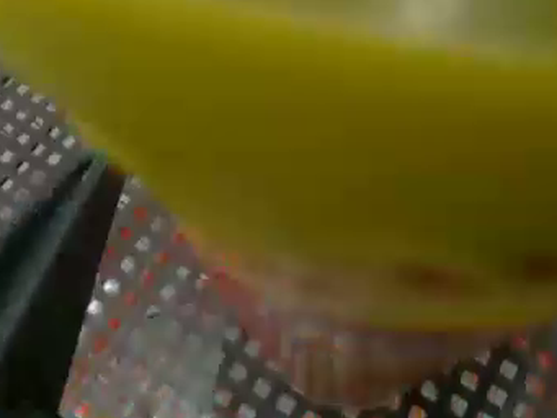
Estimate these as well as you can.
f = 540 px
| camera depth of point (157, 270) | 24 centimetres. |
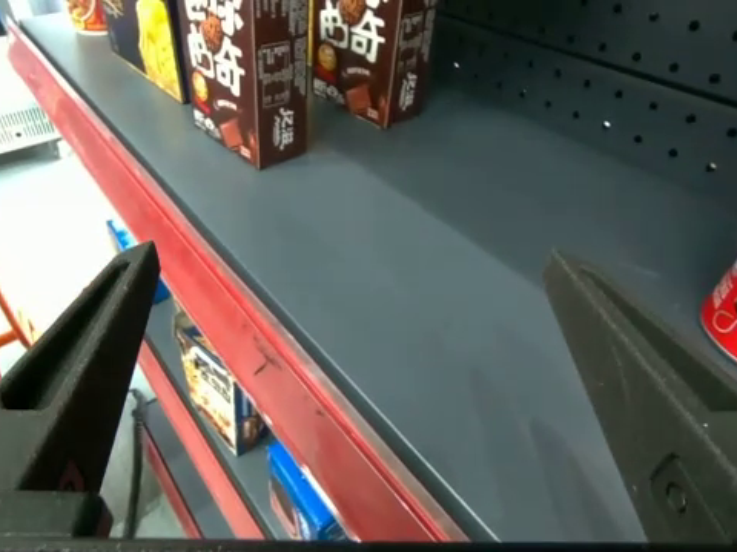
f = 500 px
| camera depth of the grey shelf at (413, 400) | 24 centimetres. |
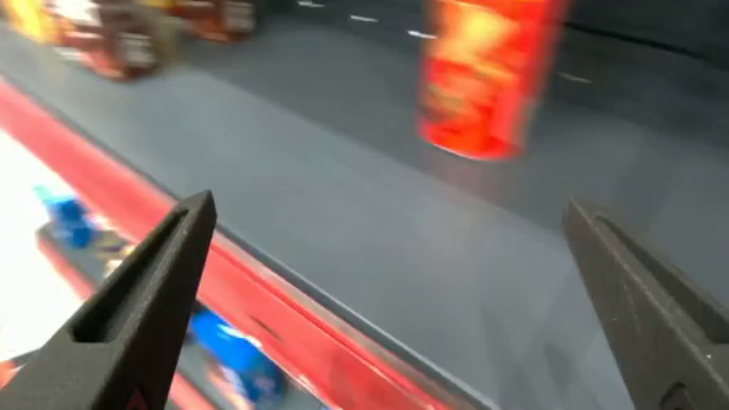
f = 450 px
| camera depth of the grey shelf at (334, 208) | 31 centimetres. |
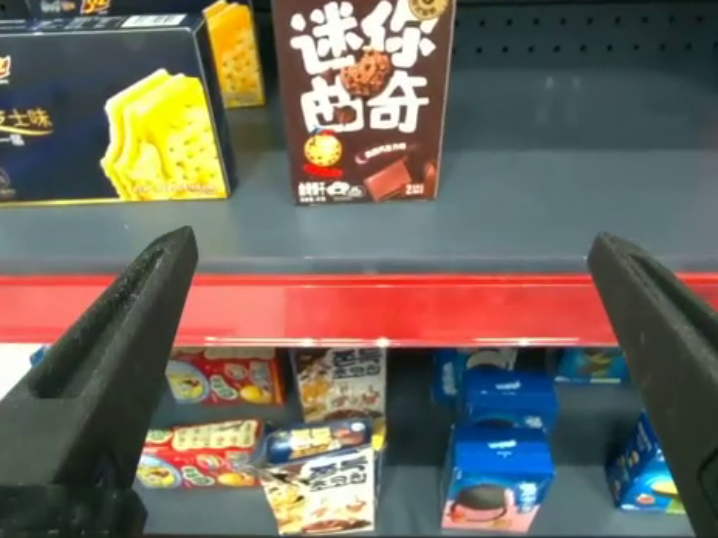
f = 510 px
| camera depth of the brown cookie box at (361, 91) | 28 centimetres. |
